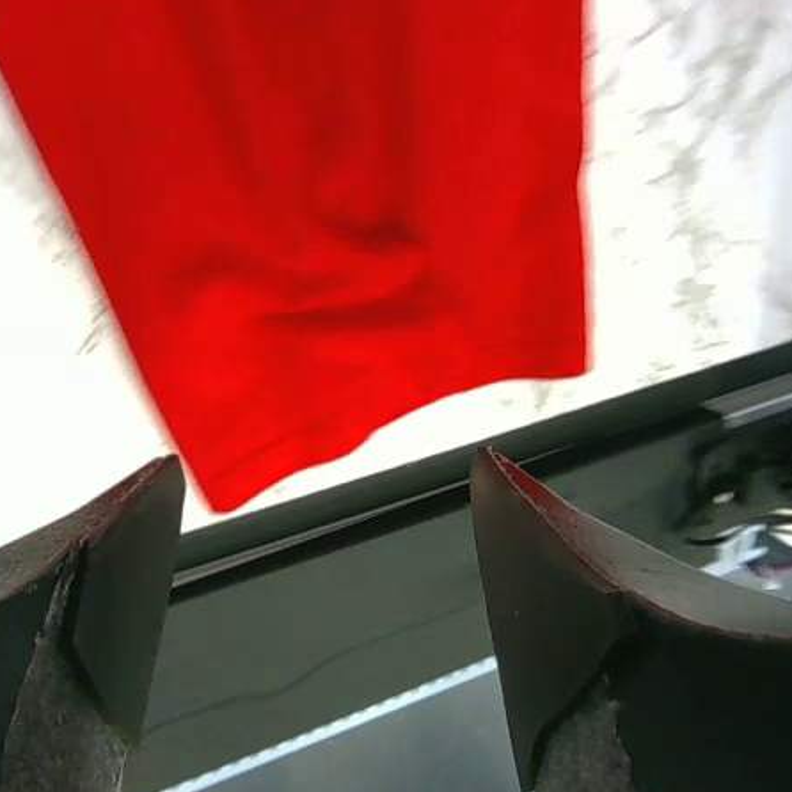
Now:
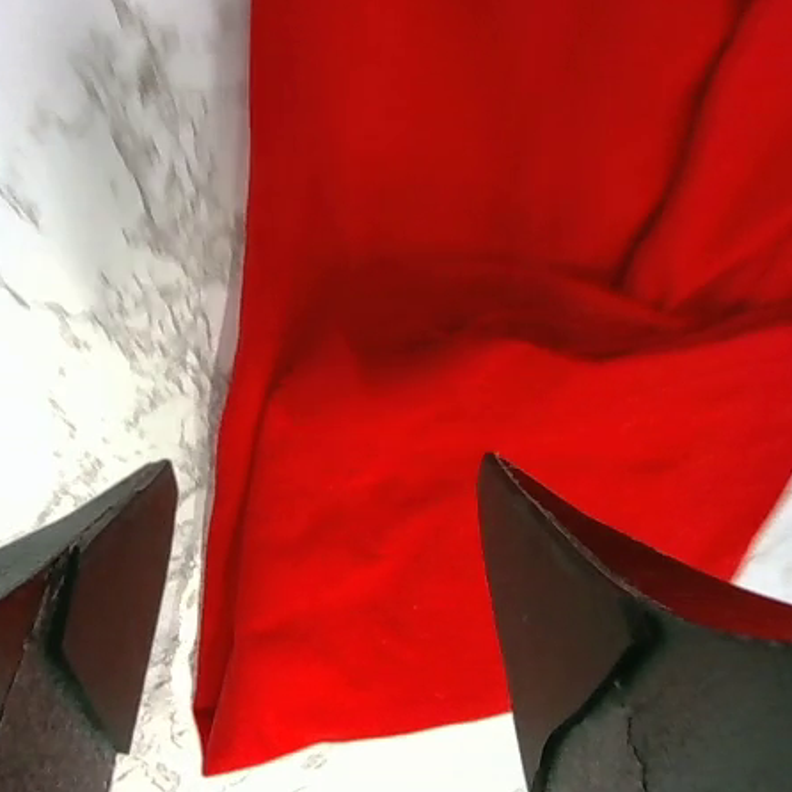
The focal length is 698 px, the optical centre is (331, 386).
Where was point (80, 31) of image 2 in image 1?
out of view
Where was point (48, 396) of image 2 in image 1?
out of view
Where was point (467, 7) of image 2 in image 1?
out of view
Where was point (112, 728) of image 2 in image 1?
on the gripper
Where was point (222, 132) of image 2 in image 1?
out of view
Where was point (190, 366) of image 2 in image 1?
out of view
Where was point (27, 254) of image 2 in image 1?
out of view
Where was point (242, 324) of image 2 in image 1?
out of view
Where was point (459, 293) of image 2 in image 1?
out of view
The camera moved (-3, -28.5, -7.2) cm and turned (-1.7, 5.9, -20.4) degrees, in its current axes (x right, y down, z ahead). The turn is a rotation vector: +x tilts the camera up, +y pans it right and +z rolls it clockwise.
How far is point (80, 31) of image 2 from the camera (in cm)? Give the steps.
In image 1: out of view, so can't triangulate
Estimated depth ≈ 14.1 cm
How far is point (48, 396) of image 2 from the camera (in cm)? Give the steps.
In image 1: out of view, so can't triangulate
Estimated depth ≈ 18.2 cm
